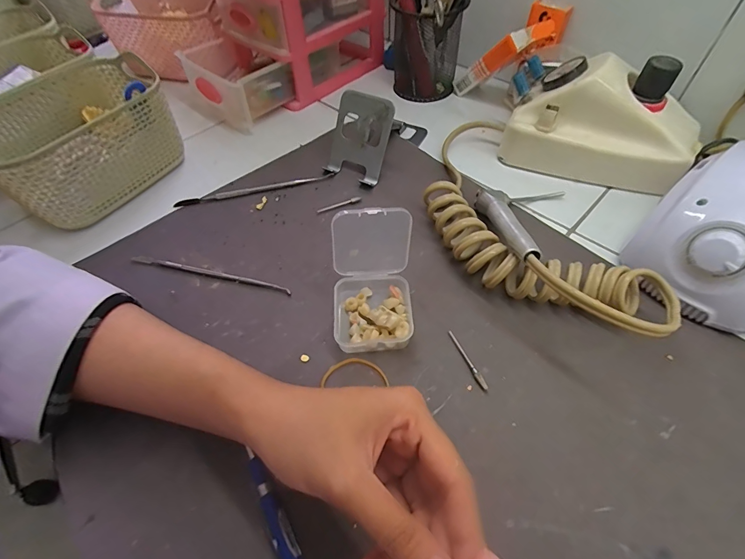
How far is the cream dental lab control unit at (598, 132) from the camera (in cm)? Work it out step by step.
Endpoints: (504, 128), (701, 128)
True span ~ 18.7 cm
Span in the image = 701 - 504 = 197 px
Focal length ~ 370 px
Depth = focal length * true span / span in the image = 370 * 18.7 / 197 = 35.1 cm
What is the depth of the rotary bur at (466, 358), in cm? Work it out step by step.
Endpoints: (448, 332), (487, 392)
True span ~ 5.0 cm
Span in the image = sqrt((487 - 448)**2 + (392 - 332)**2) = 72 px
Depth = focal length * true span / span in the image = 370 * 5.0 / 72 = 25.7 cm
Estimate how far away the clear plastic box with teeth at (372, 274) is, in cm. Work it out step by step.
Endpoints: (370, 207), (372, 351)
True span ~ 10.2 cm
Span in the image = sqrt((372 - 370)**2 + (351 - 207)**2) = 144 px
Depth = focal length * true span / span in the image = 370 * 10.2 / 144 = 26.2 cm
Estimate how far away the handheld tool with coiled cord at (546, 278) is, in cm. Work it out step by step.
Endpoints: (452, 130), (667, 336)
True span ~ 25.6 cm
Span in the image = sqrt((667 - 452)**2 + (336 - 130)**2) = 298 px
Depth = focal length * true span / span in the image = 370 * 25.6 / 298 = 31.8 cm
